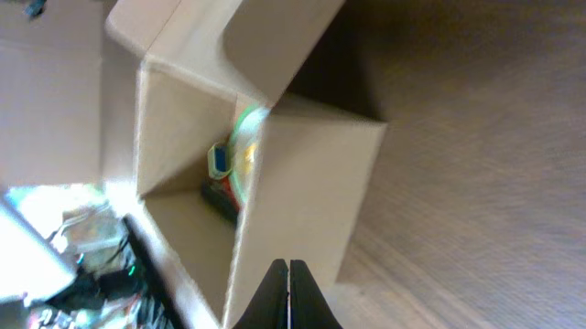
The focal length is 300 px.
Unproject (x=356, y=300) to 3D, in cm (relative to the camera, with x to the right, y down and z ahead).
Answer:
(5.0, 10.4, 22.5)

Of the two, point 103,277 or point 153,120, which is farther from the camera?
point 103,277

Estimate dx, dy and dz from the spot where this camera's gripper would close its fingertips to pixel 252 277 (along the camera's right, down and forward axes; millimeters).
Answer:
(-21, 29, 73)

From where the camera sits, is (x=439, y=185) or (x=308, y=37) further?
(x=439, y=185)

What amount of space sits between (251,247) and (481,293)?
12.8 centimetres

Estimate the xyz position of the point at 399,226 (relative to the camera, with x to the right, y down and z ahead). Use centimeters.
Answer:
(7.2, 4.1, 19.5)

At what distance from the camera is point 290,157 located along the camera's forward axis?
14.7 centimetres

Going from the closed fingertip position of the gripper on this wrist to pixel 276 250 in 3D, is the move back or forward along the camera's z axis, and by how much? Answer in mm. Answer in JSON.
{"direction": "forward", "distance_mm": 78}

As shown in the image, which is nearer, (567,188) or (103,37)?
(567,188)

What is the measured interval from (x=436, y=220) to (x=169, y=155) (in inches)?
9.96

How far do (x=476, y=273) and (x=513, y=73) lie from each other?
0.352ft

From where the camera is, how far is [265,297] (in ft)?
0.221

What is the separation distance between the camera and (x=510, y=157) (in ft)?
0.486

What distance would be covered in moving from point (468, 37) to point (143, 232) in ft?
2.178

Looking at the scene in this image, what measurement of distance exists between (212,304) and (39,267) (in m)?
0.427

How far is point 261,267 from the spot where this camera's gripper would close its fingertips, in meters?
0.079

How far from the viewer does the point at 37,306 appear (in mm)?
461

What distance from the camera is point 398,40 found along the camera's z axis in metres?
0.189

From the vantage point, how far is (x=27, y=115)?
0.788 m

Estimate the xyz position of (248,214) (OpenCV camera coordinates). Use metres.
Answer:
(-0.020, 0.025, 0.146)

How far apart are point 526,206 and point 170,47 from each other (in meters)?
0.250

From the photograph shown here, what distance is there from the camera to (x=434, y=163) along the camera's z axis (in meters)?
0.176

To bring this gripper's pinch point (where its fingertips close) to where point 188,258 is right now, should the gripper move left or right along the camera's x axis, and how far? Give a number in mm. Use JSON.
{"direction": "left", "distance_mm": 81}

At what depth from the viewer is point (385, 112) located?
19.8 cm

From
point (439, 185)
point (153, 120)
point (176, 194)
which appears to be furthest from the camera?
point (176, 194)

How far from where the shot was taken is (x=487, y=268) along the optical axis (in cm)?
15.8

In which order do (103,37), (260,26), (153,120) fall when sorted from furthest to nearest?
(103,37), (153,120), (260,26)
